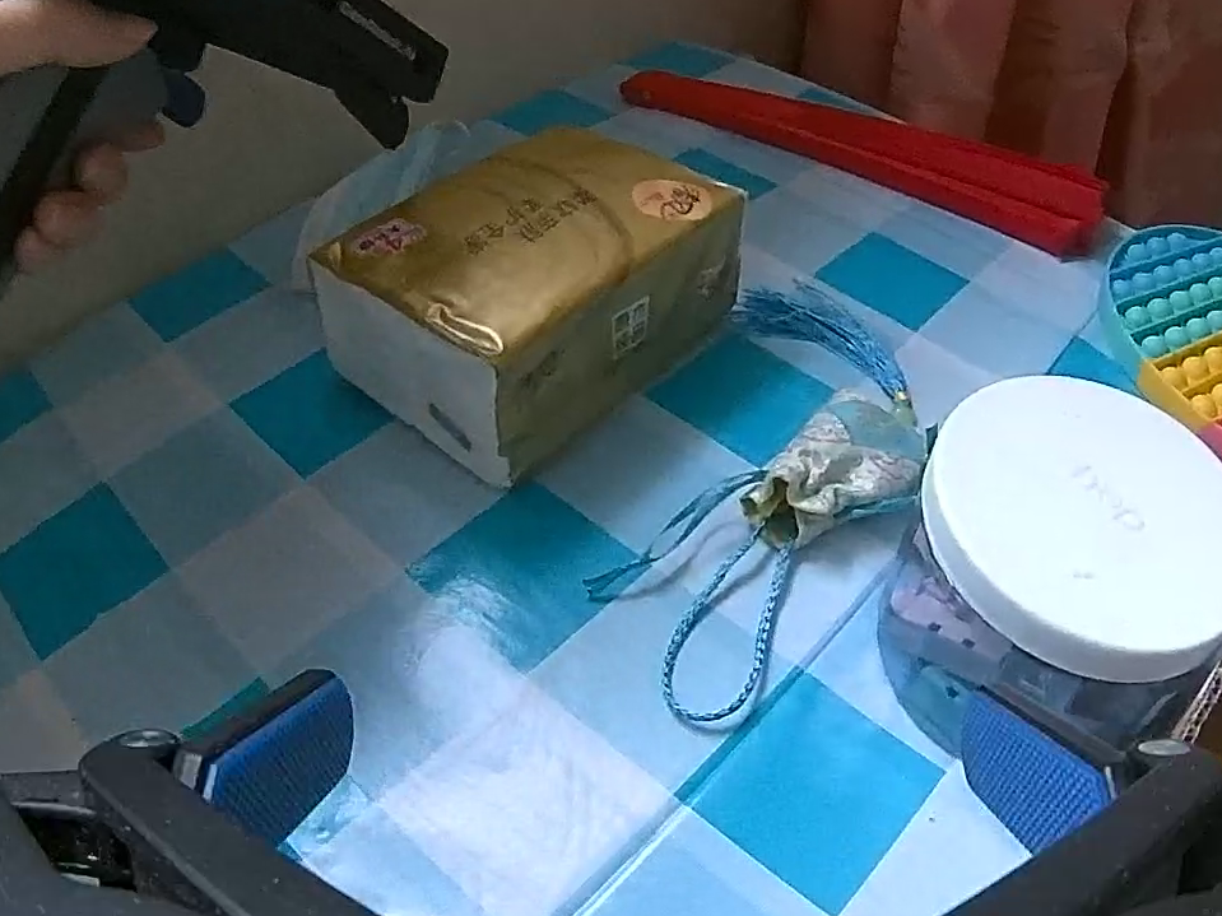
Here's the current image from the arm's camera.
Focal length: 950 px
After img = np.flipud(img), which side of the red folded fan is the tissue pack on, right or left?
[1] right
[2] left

[2]

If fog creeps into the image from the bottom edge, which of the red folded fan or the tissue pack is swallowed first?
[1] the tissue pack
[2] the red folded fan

[1]

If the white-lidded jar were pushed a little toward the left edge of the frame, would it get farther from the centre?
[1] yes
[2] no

[2]

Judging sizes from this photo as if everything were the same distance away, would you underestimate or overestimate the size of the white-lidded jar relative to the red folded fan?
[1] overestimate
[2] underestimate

[1]

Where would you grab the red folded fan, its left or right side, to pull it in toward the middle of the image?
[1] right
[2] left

[2]

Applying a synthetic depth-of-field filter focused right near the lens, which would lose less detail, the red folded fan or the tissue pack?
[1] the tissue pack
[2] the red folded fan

[1]

